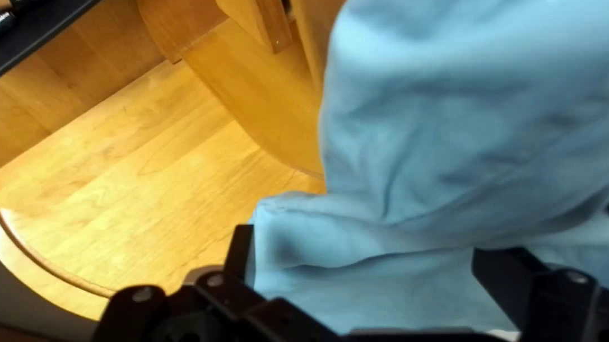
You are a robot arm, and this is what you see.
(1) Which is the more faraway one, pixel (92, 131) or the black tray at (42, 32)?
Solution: Pixel (92, 131)
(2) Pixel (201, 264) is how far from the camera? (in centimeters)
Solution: 33.6 centimeters
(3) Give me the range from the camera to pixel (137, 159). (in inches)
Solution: 16.5 inches
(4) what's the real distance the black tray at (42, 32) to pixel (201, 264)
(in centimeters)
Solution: 26.0 centimeters
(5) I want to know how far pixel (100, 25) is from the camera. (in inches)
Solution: 17.1 inches
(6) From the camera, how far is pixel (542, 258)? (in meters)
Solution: 0.136 meters
